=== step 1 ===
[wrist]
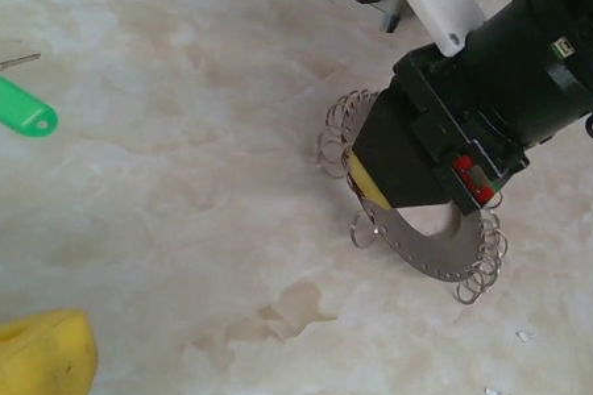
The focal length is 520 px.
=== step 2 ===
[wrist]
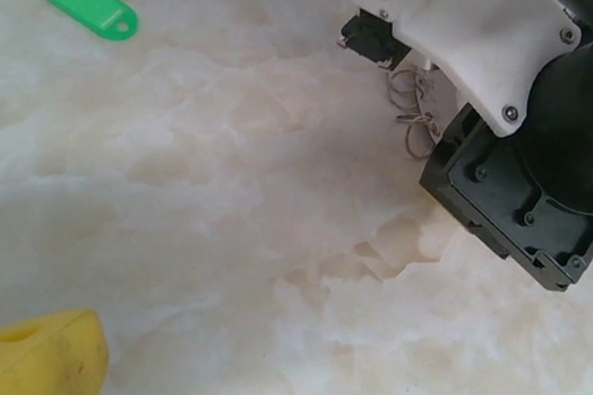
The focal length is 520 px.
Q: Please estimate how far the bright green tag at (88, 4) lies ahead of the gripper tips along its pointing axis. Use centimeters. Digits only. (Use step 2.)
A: 18.1
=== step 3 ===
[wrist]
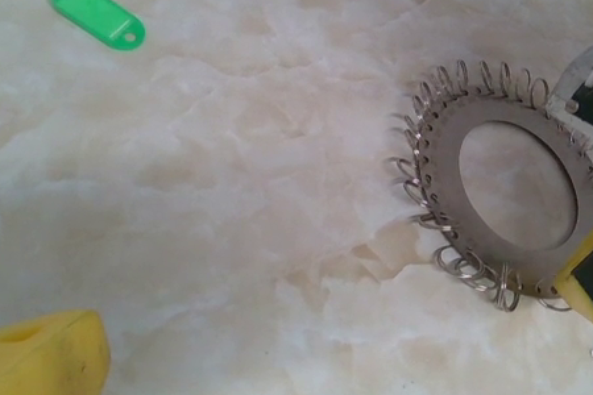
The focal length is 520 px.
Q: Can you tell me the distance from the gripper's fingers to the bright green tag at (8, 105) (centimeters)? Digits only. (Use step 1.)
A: 26.2
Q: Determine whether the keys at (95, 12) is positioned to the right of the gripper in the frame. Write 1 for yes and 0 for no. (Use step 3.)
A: 0
